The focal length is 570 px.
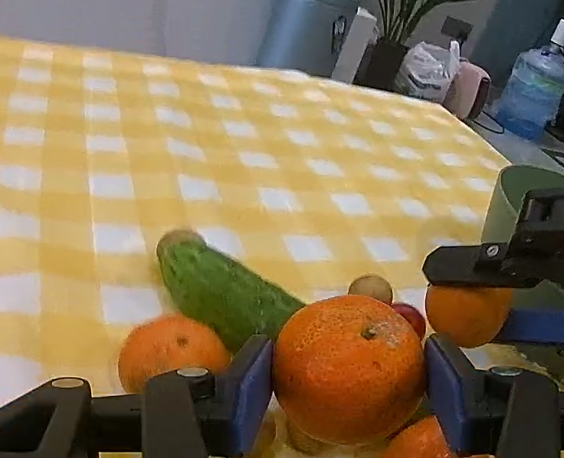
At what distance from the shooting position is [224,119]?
50.5cm

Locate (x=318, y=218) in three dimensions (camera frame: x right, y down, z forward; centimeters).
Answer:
(2.6, -0.7, 41.0)

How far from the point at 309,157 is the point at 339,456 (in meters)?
0.297

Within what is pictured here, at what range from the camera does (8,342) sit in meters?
0.235

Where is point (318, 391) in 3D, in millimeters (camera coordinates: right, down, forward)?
(8, 38, 130)

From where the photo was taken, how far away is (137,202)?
0.359 metres

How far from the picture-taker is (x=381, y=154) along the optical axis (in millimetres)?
550

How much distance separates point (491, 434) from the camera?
3.88 inches

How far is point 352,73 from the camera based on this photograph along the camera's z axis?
6.592ft

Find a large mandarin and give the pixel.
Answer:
(349, 368)

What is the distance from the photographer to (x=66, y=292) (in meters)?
0.274

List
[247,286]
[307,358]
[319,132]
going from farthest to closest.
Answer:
[319,132] → [247,286] → [307,358]

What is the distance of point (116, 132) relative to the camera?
424 millimetres

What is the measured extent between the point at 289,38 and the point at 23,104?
4.320ft

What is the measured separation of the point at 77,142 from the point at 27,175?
2.37 inches

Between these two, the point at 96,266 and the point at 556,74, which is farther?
the point at 556,74

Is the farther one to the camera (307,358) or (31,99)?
(31,99)

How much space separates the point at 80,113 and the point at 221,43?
141.2cm
